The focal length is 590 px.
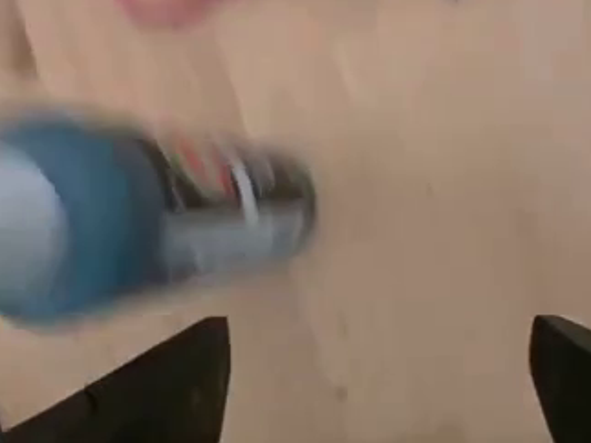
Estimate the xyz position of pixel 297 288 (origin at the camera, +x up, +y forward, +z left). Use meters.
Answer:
(-0.030, 0.263, -0.001)

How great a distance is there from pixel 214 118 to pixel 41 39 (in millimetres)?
103

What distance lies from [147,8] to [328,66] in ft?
0.30

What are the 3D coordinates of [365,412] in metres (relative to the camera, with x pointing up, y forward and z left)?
(-0.085, 0.257, -0.031)

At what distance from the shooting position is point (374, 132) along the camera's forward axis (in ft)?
0.80

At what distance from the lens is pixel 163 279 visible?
0.507 feet

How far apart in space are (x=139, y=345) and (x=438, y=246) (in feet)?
0.51

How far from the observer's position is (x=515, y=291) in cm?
23.1

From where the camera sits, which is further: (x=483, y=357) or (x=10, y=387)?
(x=10, y=387)

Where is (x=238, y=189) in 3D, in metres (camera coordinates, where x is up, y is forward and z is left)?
(0.010, 0.185, 0.017)

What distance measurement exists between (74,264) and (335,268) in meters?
0.14

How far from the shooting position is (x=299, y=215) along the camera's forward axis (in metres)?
0.24

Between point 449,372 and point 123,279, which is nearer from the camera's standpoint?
point 123,279

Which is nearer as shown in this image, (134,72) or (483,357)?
(483,357)

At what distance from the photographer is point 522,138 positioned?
22.5 centimetres

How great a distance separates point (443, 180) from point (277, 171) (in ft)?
0.22

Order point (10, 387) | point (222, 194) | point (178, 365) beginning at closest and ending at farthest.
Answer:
point (178, 365)
point (222, 194)
point (10, 387)

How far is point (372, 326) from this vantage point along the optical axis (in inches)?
9.95

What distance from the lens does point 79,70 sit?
292mm

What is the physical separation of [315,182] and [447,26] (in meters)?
0.08

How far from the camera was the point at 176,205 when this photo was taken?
0.15 m

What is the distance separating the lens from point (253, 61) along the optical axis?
0.856 feet

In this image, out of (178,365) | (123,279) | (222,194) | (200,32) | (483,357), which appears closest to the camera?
(178,365)
